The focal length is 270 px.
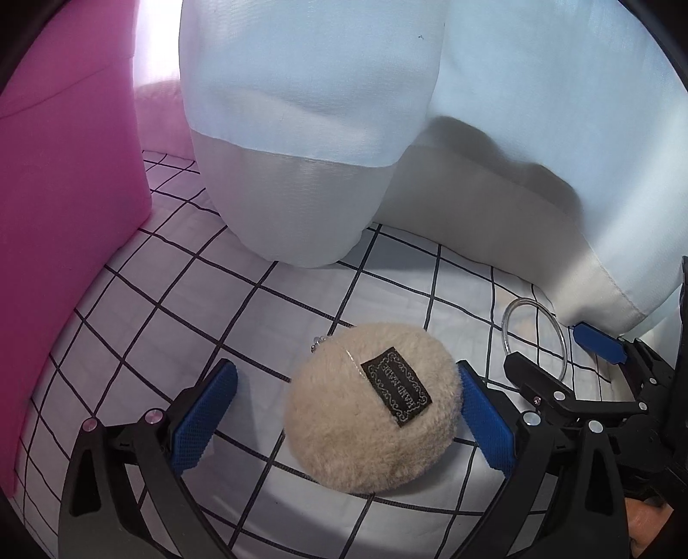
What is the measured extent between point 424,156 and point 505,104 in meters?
0.066

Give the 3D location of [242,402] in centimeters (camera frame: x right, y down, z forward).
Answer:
(-4.7, 5.3, 10.7)

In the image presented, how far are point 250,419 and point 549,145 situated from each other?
0.229m

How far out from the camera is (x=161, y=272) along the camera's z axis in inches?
5.31

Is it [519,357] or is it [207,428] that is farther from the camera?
[519,357]

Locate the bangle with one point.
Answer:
(535,338)

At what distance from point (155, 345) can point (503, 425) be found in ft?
0.518

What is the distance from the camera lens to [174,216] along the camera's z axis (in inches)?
6.36

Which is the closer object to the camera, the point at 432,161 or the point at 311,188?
the point at 311,188

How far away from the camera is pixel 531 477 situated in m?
0.041

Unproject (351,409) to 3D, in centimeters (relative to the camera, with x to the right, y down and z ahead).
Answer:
(0.2, 3.9, 7.8)

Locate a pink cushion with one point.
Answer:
(64, 214)

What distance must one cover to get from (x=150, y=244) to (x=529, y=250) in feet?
0.910

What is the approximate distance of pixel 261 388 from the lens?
4.42 inches

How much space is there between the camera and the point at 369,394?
0.079 m

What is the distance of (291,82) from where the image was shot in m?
0.082

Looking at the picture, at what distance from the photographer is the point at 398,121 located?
99 mm

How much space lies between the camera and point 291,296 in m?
0.143

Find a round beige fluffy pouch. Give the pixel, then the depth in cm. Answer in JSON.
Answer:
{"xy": [371, 408], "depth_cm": 7.7}
